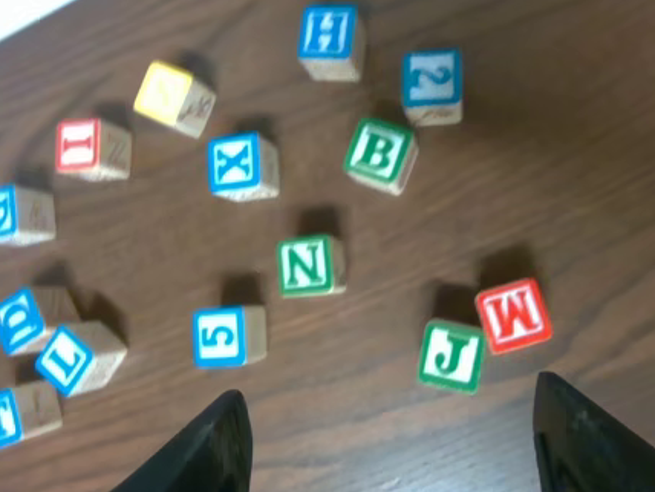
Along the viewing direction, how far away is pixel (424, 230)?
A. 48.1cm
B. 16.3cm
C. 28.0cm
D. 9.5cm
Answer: C
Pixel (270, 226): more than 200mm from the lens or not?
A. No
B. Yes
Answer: B
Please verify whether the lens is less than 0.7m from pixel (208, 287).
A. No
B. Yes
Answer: B
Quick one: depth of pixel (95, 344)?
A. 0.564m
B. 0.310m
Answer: B
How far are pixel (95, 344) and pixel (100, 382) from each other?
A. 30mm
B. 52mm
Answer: A
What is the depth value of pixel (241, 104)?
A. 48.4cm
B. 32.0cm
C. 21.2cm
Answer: B
